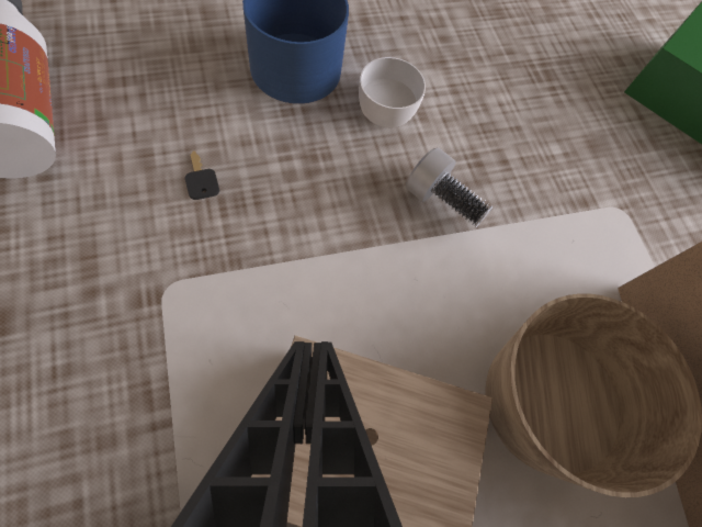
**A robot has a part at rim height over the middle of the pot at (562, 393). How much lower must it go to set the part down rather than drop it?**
about 56 millimetres

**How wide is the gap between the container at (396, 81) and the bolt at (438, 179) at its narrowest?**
about 42 millimetres

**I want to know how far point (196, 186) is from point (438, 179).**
about 176 millimetres

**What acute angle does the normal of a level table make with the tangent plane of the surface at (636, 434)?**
about 8 degrees

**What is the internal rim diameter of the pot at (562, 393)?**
about 105 millimetres

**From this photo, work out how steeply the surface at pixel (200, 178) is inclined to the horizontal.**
about 0 degrees

